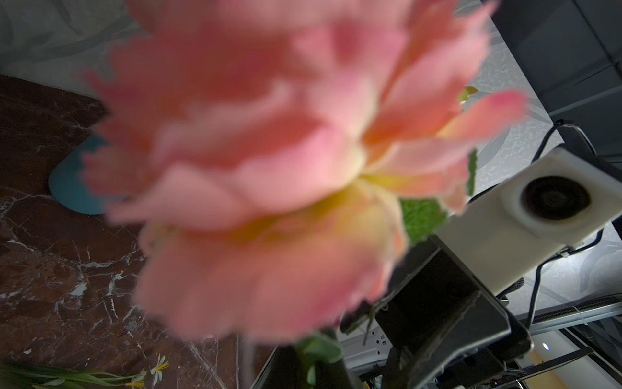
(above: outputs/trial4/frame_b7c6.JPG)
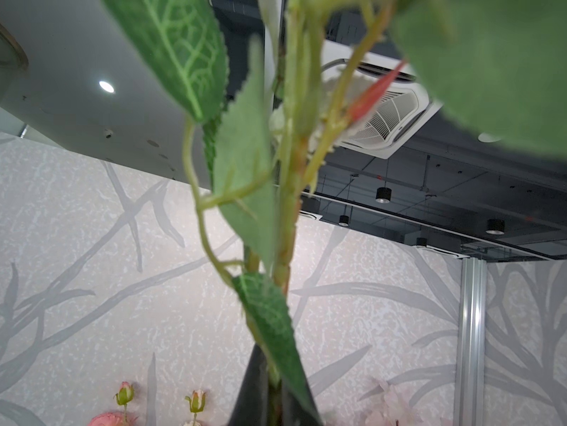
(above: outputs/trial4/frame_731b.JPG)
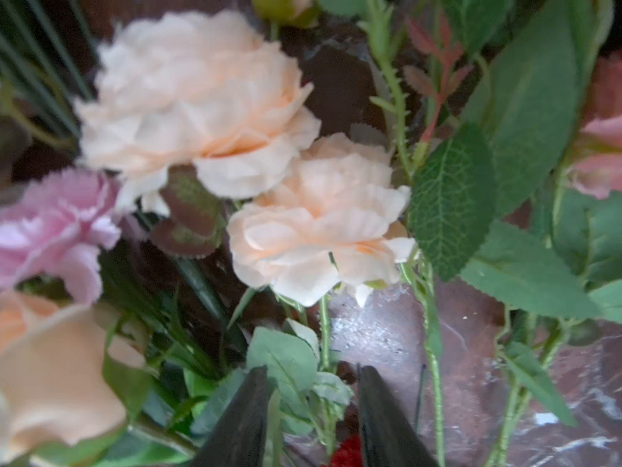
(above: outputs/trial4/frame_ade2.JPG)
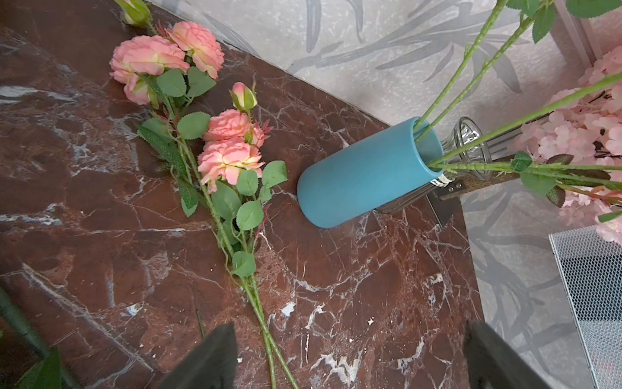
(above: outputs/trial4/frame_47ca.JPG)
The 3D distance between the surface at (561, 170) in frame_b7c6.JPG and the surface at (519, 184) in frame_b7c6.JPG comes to 15 millimeters.
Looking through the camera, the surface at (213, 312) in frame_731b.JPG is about 512 millimeters away.
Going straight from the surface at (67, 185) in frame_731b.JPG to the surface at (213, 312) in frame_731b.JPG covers 432 millimeters.
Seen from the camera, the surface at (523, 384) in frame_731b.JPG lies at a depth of 445 millimeters.
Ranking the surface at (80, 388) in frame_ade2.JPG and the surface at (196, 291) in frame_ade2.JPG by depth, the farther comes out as the surface at (196, 291) in frame_ade2.JPG.
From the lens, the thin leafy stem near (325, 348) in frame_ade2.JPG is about 142 millimeters away.
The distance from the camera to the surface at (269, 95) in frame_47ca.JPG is 489 millimeters.
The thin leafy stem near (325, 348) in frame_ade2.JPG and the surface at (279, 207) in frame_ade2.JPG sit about 90 millimeters from each other.
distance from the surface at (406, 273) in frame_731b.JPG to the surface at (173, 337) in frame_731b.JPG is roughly 538 millimeters
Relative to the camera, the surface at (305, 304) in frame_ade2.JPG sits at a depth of 112 millimeters.
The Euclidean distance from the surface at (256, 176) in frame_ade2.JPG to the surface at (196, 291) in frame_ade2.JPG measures 85 millimeters.
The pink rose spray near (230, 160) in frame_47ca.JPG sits 350 millimeters from the camera.
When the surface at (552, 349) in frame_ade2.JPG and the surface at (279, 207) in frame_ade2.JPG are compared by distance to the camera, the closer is the surface at (279, 207) in frame_ade2.JPG.
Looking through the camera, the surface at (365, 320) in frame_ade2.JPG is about 164 millimeters away.
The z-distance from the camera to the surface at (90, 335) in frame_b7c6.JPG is 324 millimeters.
